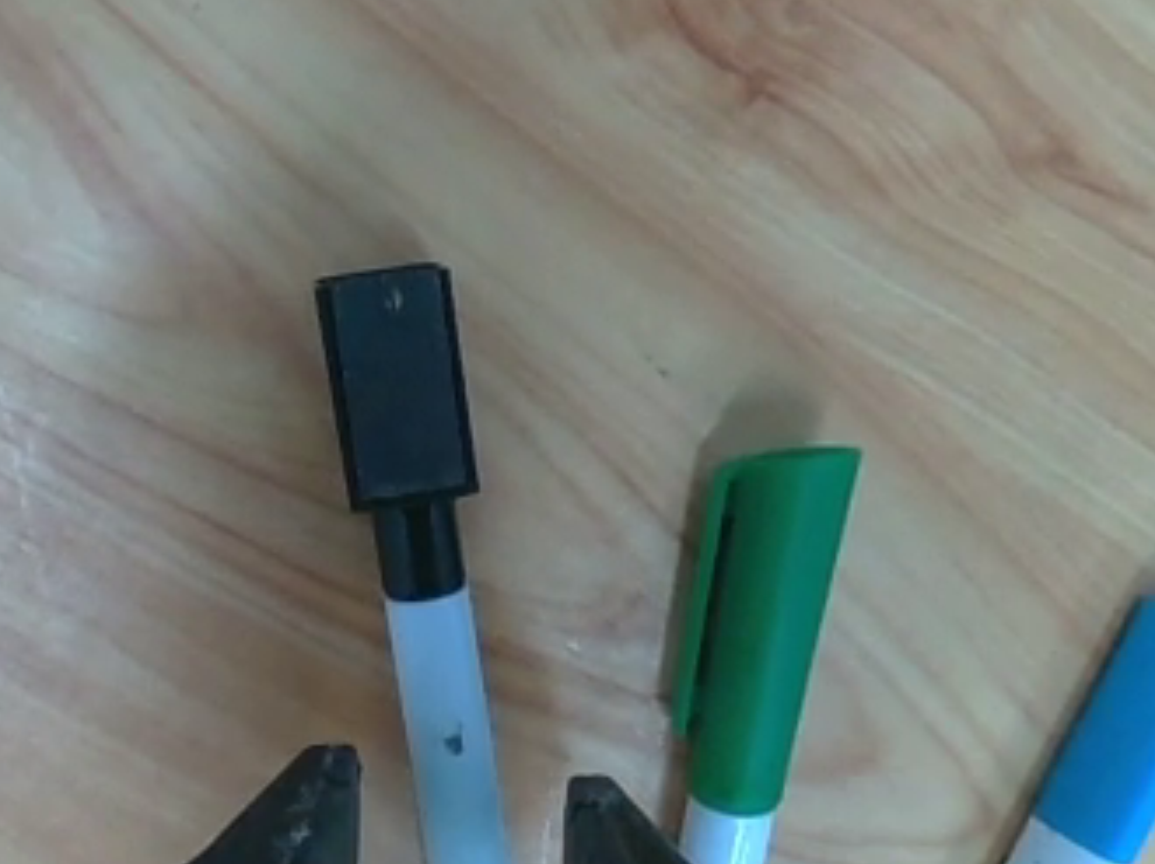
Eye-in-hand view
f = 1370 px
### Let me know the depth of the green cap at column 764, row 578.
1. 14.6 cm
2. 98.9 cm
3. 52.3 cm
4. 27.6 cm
1

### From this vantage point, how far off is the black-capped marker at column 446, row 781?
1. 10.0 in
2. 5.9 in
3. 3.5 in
2

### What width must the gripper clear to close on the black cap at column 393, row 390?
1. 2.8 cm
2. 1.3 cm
2

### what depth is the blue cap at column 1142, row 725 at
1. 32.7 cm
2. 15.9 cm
2

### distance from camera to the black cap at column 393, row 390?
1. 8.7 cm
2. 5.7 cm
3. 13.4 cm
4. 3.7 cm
3

